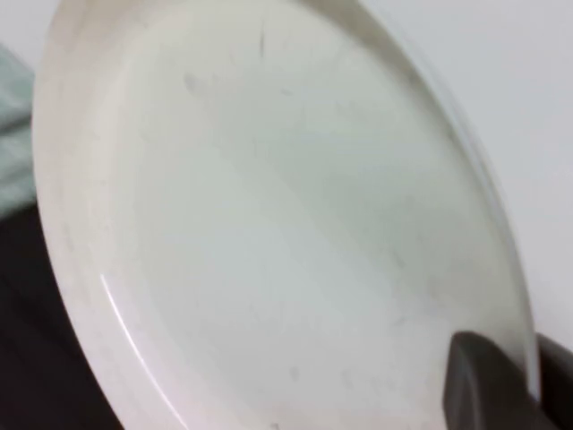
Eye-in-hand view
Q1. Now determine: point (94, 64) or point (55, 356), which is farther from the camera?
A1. point (55, 356)

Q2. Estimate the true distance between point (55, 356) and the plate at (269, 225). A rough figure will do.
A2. approximately 36 cm

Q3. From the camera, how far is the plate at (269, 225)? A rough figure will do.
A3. approximately 15 cm

